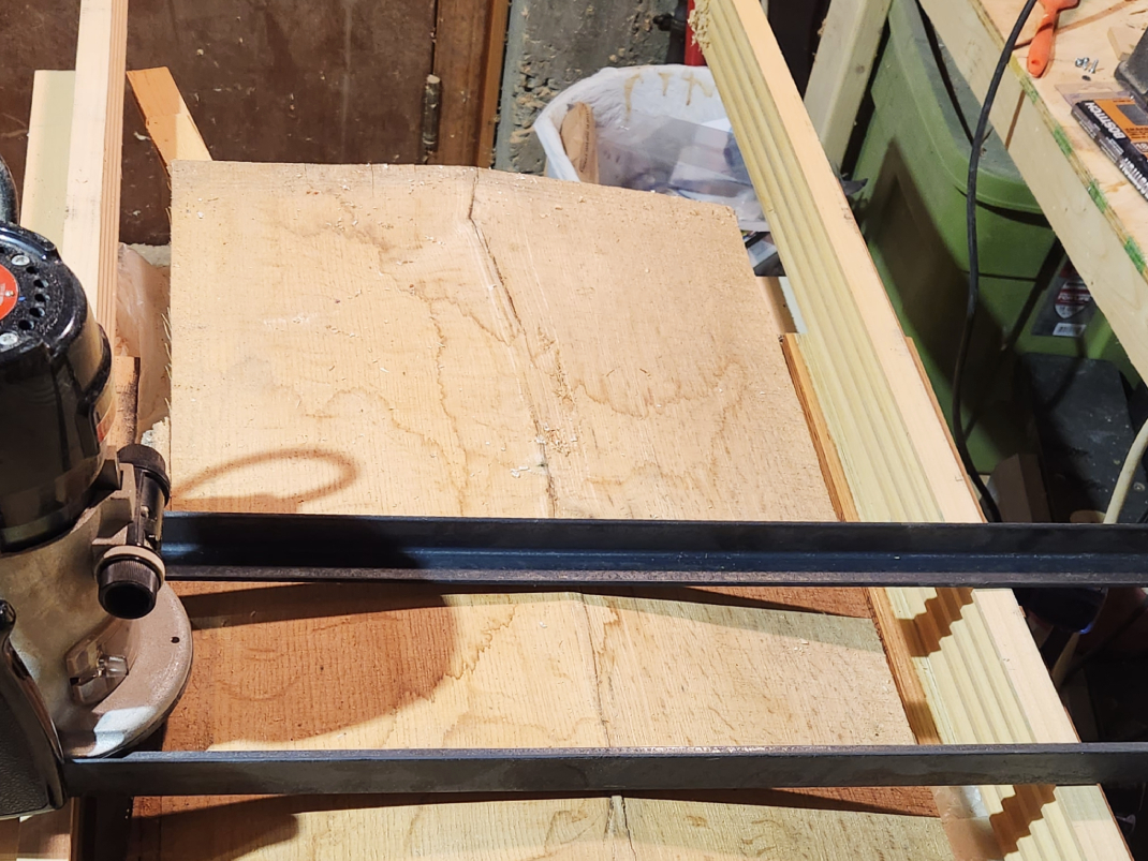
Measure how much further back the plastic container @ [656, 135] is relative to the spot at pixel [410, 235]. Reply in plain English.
Depth difference is 0.53 m.
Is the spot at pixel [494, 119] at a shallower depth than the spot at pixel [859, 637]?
No.
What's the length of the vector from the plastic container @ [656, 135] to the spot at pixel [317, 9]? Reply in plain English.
I'd say 0.38 m.
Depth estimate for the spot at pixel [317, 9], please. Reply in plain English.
Depth: 1.51 m.
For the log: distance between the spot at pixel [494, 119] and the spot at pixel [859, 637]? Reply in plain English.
Best guess: 1.08 m.
